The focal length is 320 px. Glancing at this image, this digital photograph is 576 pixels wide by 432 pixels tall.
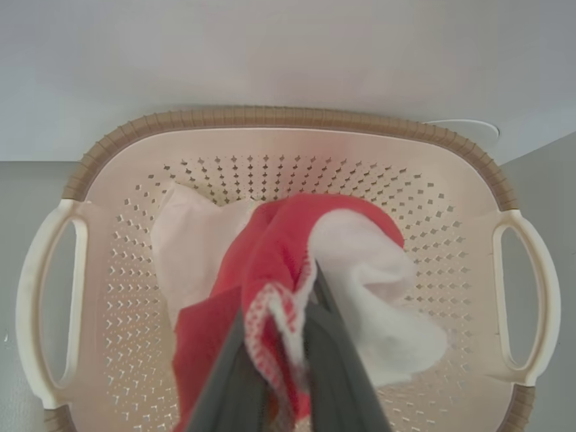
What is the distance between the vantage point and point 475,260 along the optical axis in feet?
0.68

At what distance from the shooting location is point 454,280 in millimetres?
218

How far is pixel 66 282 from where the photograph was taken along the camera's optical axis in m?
0.27

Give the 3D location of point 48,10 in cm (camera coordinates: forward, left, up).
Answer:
(14.8, 11.2, 9.7)

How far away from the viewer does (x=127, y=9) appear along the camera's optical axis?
0.15 m

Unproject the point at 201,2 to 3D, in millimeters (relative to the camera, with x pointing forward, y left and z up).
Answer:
(151, 40, 99)

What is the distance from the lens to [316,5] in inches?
6.13

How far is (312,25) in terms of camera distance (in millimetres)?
169

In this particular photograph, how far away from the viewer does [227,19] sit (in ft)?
0.53

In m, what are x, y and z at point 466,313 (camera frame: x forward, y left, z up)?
(0.208, -0.120, -0.066)

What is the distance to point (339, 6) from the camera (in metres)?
0.16

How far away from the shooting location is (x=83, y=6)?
0.484ft
